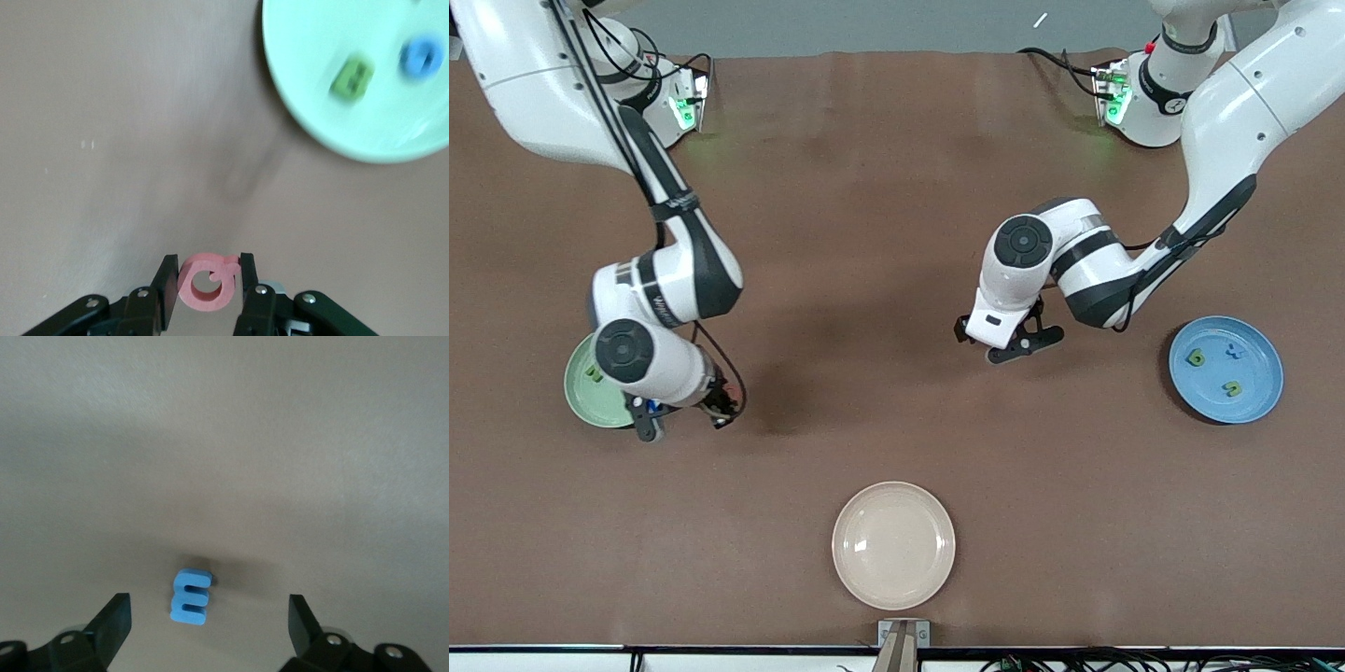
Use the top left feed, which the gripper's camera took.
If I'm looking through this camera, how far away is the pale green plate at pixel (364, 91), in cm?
20.8 cm
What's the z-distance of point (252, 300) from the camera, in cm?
10.9 cm
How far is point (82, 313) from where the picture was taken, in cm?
10.0 cm
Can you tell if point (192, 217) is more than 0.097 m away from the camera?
yes
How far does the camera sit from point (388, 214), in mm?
242 mm
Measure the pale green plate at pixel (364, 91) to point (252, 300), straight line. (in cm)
17.9 cm
